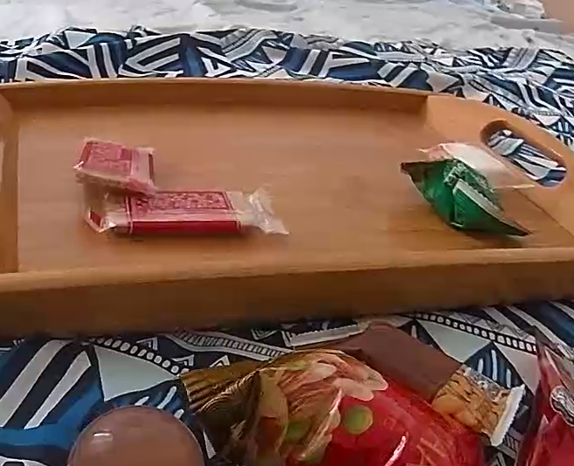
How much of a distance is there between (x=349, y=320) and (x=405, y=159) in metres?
0.187

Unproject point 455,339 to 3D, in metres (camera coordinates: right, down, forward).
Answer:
(0.070, 0.041, 0.259)

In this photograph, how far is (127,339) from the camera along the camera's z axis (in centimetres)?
22.4

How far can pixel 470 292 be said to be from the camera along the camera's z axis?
0.911 feet

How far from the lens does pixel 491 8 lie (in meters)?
1.384

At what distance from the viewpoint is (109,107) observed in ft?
1.408

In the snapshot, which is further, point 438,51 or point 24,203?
point 438,51

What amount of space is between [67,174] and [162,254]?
95 millimetres

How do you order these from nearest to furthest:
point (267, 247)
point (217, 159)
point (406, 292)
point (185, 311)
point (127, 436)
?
point (127, 436), point (185, 311), point (406, 292), point (267, 247), point (217, 159)

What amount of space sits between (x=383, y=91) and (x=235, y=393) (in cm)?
39.1

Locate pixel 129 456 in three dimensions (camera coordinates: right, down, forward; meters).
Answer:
(-0.033, 0.049, 0.133)

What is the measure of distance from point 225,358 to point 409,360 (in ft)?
0.208

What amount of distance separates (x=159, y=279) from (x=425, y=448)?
0.365 feet

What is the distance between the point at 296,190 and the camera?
0.346 meters

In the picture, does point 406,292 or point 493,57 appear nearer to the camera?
point 406,292

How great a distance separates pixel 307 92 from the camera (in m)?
0.484

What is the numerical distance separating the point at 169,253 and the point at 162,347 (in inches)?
2.28

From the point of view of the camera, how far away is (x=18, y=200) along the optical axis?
0.297 m

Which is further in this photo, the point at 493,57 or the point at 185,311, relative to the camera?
the point at 493,57

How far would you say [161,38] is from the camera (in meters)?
0.573

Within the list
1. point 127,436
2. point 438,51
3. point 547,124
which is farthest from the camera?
point 438,51

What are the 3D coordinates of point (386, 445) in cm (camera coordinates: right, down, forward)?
(2.5, 5.0, 15.0)

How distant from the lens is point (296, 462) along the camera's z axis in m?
0.152
